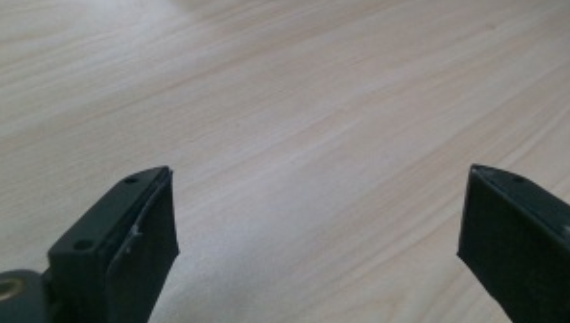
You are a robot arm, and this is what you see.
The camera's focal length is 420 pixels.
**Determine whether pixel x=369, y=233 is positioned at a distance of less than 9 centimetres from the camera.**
No.

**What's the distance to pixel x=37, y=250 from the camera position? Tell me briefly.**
Somewhere near 13.2 centimetres.

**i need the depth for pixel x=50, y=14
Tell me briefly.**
Maybe 18.3 centimetres.

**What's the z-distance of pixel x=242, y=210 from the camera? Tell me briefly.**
It's roughly 15.5 centimetres from the lens.

